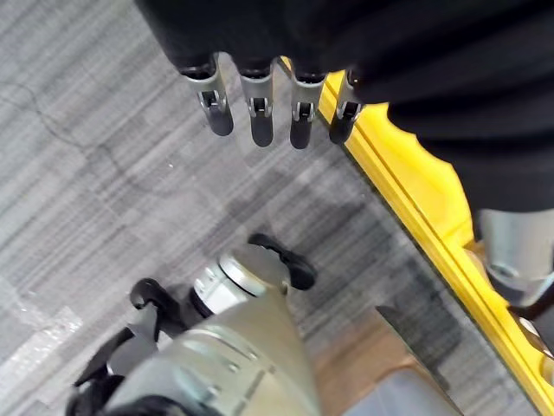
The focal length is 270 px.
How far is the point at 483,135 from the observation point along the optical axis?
2.48 inches

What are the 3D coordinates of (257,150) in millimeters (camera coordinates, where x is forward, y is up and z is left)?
(579, 158, 56)

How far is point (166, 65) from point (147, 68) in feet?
0.13

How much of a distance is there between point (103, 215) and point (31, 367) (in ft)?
1.30

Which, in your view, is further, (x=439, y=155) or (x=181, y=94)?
(x=181, y=94)

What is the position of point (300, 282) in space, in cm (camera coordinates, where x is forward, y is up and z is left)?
(60.6, -13.0, -3.8)

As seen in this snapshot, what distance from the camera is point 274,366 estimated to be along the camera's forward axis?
207 mm

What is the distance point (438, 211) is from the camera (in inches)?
15.93

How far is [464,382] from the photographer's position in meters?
0.66

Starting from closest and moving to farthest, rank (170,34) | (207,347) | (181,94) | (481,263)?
(170,34) < (207,347) < (481,263) < (181,94)

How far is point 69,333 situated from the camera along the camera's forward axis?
1.998ft

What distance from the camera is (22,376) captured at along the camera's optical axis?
613 millimetres

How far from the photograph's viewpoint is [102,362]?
39.0cm

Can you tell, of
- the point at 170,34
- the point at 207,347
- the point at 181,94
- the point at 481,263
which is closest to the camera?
the point at 170,34

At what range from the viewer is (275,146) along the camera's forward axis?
57.9 cm

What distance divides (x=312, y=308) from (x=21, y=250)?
65.0 centimetres

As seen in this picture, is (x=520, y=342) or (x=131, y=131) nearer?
(x=520, y=342)

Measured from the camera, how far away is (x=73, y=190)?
22.65 inches

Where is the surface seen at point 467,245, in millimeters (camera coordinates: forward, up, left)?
(414, -33, -280)

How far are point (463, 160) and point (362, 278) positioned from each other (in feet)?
1.91

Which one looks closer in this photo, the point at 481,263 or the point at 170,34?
the point at 170,34

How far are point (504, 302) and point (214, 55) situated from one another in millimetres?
526

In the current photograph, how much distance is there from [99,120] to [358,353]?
2.395 ft
